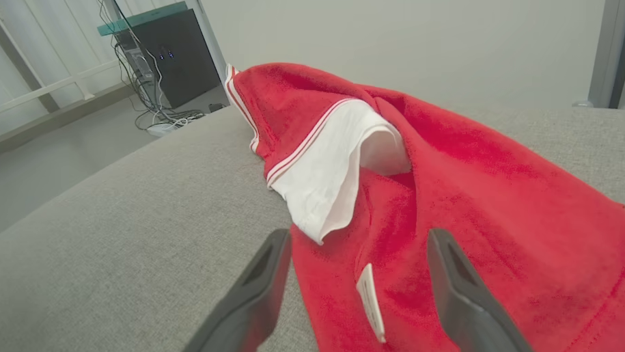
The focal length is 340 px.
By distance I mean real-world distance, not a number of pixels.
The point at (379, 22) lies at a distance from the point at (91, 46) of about 2.521 m.
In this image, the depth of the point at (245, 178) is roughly 0.309 m.
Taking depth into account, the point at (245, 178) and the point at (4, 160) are 2.579 m apart.
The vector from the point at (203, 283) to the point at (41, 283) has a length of 0.159 m.
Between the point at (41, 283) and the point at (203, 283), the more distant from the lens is the point at (41, 283).
